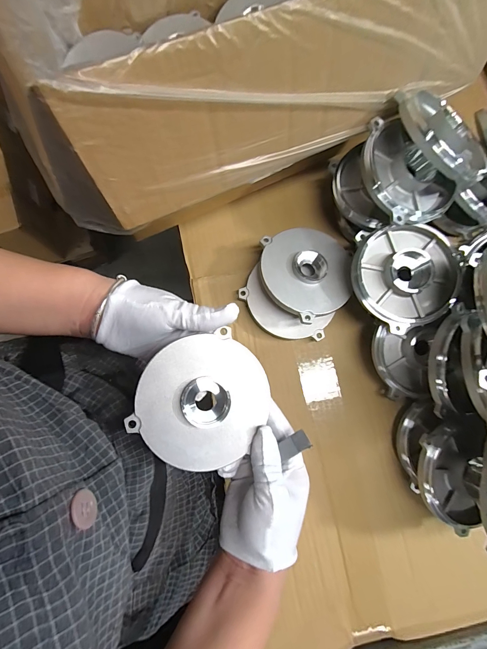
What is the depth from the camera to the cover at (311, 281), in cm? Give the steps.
Edges: (306, 228), (306, 322)
True size parallel to the image plane ≈ 11.2 cm
Size in the image = 322 - 228 = 94 px
Focal length ≈ 300 px
Distance from the camera = focal length × true size / size in the image = 300 × 11.2 / 94 = 35.7 cm
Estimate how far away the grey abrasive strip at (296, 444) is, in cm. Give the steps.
Edges: (279, 453), (307, 437)
True size parallel to the image plane ≈ 2.8 cm
Size in the image = √((307 - 279)² + (453 - 437)²) = 32 px
Distance from the camera = focal length × true size / size in the image = 300 × 2.8 / 32 = 26.2 cm
